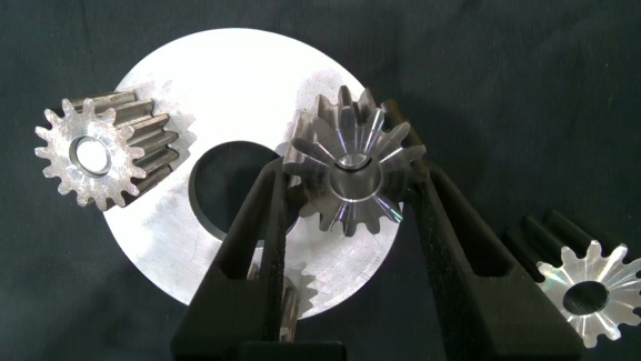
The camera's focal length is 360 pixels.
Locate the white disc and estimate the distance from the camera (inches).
column 166, row 247, 6.8 in
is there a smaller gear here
yes
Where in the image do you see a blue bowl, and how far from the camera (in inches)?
I can't answer that: there isn't a blue bowl in the photo.
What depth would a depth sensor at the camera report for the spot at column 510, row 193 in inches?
about 6.3 in
